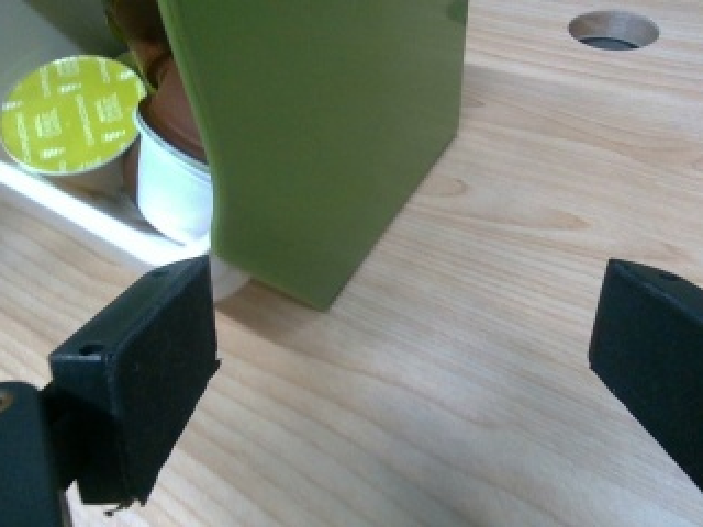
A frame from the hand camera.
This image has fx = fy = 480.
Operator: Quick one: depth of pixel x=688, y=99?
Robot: 23.4 centimetres
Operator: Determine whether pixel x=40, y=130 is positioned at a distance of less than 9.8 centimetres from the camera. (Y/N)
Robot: N
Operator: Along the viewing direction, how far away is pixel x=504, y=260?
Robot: 18.4 centimetres
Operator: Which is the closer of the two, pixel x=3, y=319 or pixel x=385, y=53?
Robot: pixel x=385, y=53
